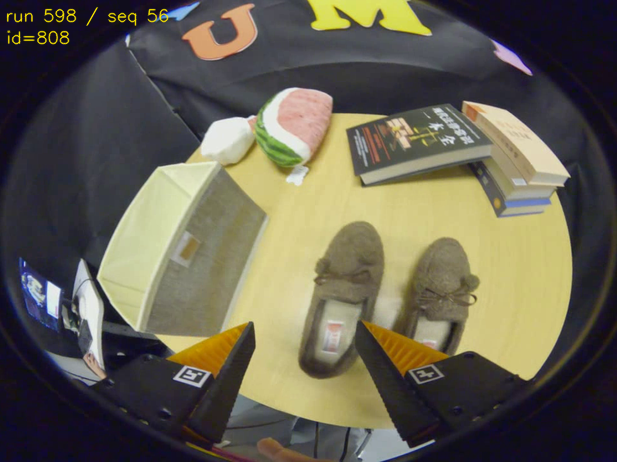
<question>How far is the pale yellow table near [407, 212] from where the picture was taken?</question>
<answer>approximately 31.8 cm</answer>
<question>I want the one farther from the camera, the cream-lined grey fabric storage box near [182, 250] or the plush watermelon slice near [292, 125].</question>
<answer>the plush watermelon slice</answer>
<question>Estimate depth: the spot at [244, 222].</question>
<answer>approximately 33.0 cm</answer>
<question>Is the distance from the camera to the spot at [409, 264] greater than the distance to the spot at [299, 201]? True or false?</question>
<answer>false</answer>
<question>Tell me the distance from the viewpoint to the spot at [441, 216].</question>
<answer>approximately 29.4 cm</answer>
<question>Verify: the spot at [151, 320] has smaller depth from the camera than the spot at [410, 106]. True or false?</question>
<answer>true</answer>
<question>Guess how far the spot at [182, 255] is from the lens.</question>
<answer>approximately 21.9 cm</answer>
